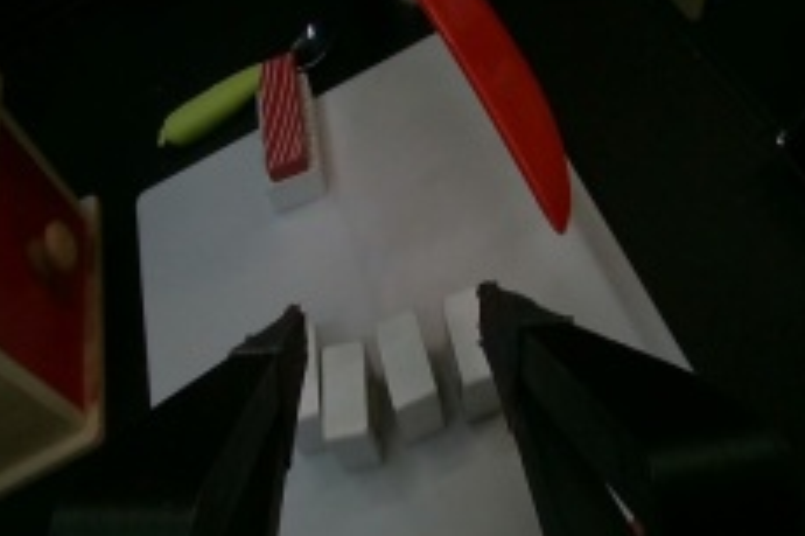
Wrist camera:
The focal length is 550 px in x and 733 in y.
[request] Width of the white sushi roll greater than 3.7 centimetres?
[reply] no
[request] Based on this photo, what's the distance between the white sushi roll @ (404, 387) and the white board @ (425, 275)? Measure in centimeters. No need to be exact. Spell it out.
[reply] eight centimetres
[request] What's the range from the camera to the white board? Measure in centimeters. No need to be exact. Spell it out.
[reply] thirty-two centimetres
